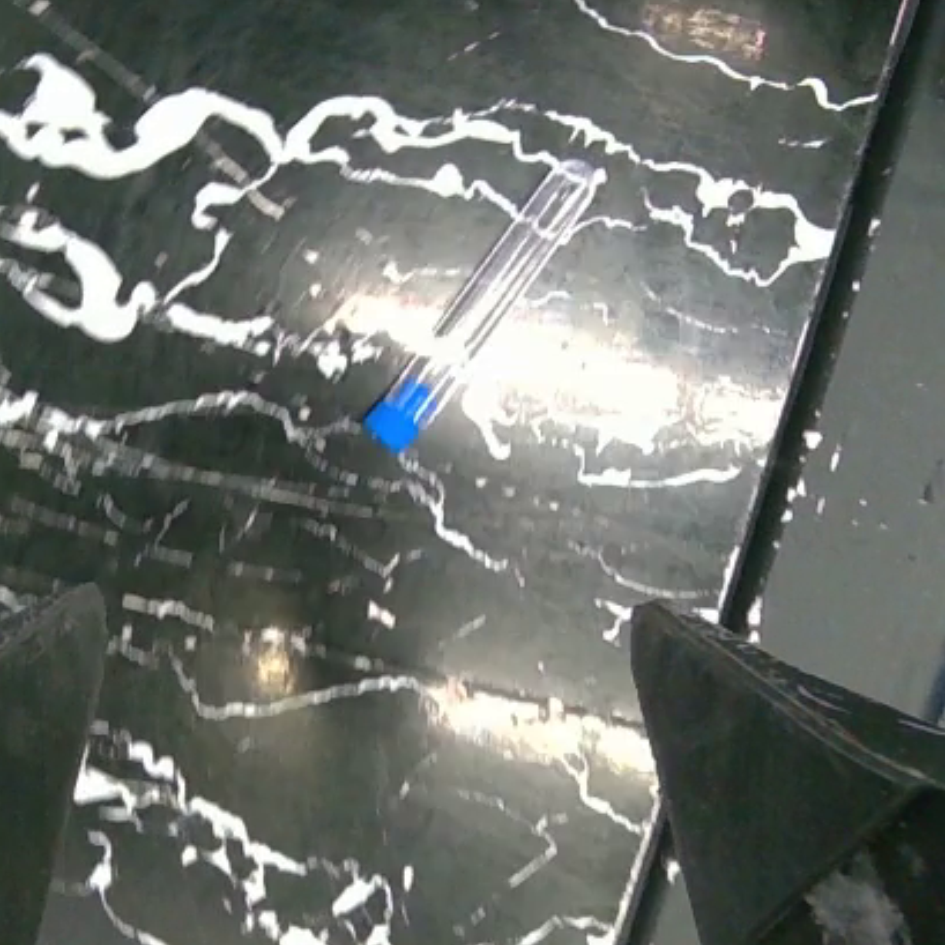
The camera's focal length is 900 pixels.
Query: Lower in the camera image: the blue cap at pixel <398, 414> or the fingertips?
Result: The fingertips
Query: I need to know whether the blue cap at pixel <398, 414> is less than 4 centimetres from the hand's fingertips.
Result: No
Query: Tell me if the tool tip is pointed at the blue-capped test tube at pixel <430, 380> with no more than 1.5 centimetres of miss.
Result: No
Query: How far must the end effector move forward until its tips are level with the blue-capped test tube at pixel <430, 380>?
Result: About 9.5 centimetres
